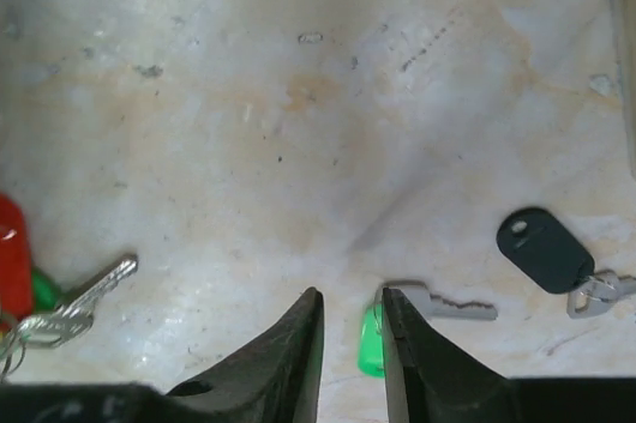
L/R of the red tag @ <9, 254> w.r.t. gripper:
Left
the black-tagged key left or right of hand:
Right
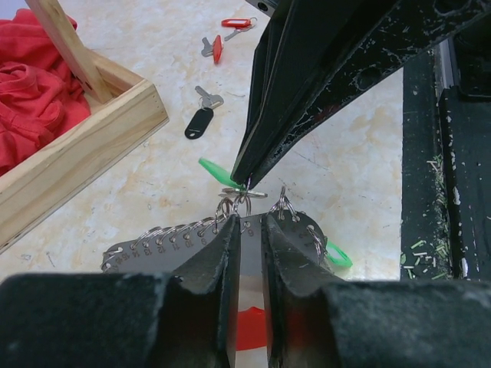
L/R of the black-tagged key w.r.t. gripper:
Left
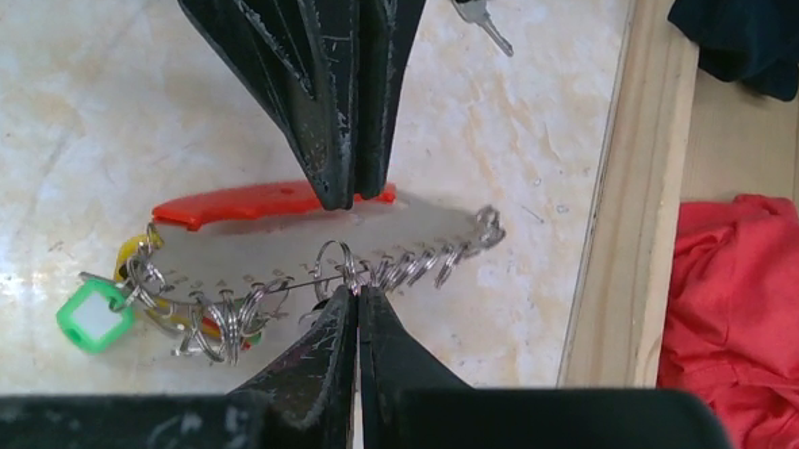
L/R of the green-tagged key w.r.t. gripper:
Left
